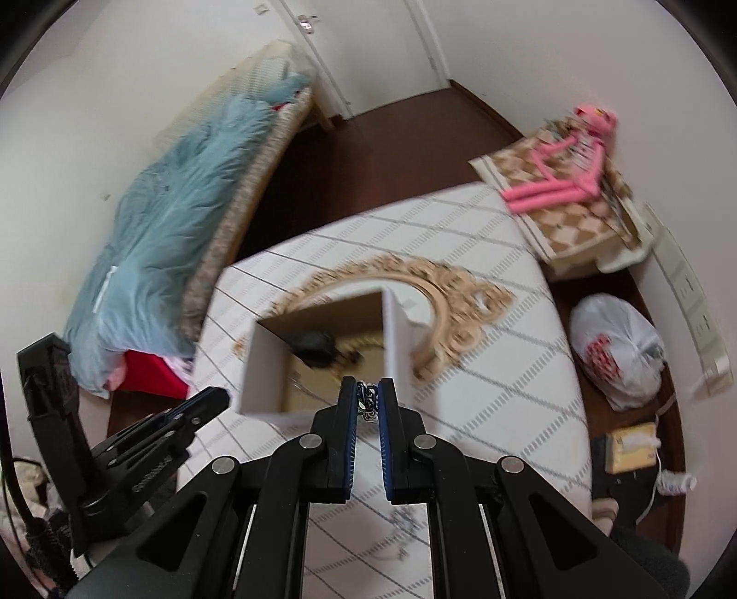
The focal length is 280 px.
[request] Which one's nearer, the spot at (x=411, y=302) or the spot at (x=293, y=114)?
[reply] the spot at (x=411, y=302)
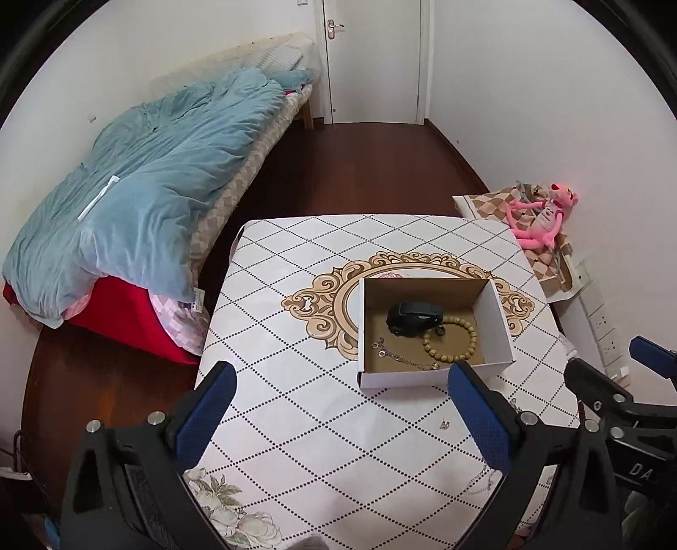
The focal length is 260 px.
[request] Which one's nearer, the spot at (x=207, y=452) or the spot at (x=535, y=174)?
[reply] the spot at (x=207, y=452)
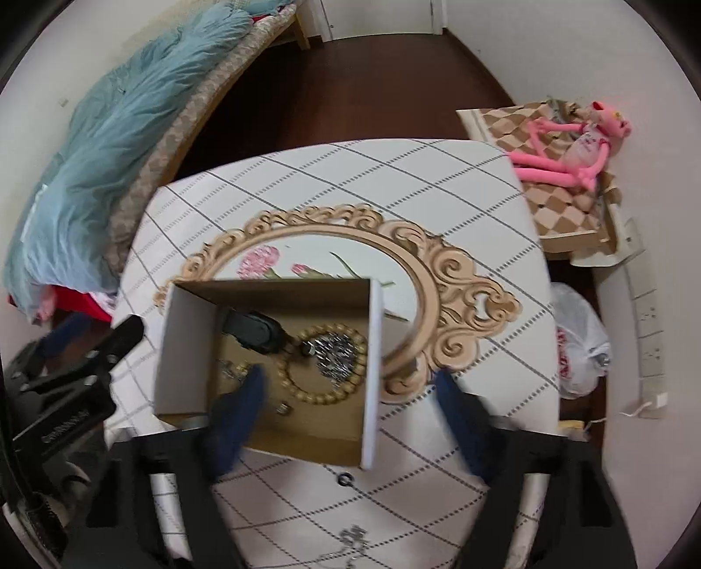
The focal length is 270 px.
[request] Which one's nearer, the spot at (x=335, y=405) or the spot at (x=331, y=249)?
[reply] the spot at (x=335, y=405)
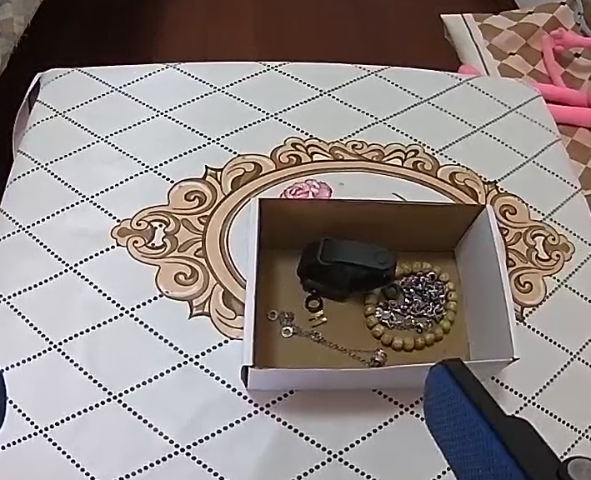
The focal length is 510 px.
[request] Which one's nearer, the spot at (x=528, y=249) or the spot at (x=565, y=387)?
[reply] the spot at (x=565, y=387)
